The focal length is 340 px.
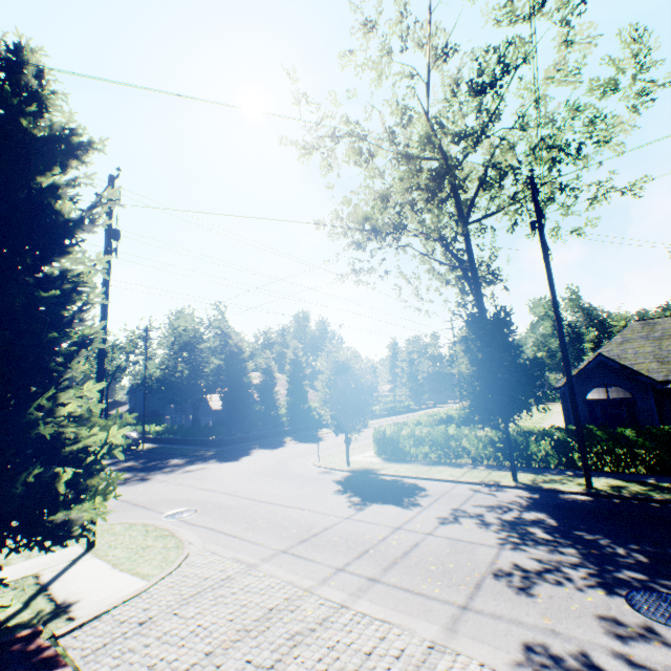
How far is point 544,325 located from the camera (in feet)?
235

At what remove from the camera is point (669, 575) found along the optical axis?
6449 millimetres

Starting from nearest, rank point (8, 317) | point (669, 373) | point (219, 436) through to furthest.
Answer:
point (8, 317) < point (669, 373) < point (219, 436)

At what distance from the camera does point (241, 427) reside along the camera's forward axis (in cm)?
3192

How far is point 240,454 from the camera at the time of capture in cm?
2509

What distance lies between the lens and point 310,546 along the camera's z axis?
28.6ft

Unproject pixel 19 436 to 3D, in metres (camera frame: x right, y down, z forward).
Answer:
(-5.34, 1.71, 5.67)

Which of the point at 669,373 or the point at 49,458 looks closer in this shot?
the point at 49,458

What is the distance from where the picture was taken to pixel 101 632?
19.3ft

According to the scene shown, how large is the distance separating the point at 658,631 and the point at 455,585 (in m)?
2.98

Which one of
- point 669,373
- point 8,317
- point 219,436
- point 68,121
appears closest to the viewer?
point 8,317

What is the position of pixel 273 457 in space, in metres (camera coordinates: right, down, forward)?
(-4.23, 8.28, 22.75)

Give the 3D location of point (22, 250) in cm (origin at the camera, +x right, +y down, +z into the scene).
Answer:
(-662, -181, 709)

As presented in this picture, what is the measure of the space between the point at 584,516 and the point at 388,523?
18.2 feet

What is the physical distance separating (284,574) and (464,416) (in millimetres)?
28446

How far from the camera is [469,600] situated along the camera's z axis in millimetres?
6094

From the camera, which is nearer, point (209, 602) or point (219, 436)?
point (209, 602)

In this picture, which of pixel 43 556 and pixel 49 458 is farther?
pixel 43 556

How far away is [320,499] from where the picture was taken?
41.7 feet

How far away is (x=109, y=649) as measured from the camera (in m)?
5.46

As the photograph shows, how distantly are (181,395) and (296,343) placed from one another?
45.6 ft

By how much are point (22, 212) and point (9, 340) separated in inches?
115

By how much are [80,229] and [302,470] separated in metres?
14.7
